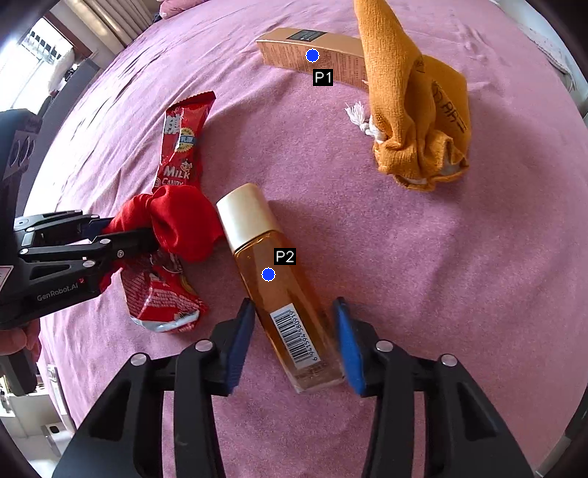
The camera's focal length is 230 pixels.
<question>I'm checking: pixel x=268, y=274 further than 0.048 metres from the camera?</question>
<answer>yes</answer>
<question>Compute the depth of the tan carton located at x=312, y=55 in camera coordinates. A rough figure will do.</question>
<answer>about 0.14 metres</answer>
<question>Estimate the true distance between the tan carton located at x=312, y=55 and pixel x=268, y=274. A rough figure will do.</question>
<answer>about 0.18 metres</answer>
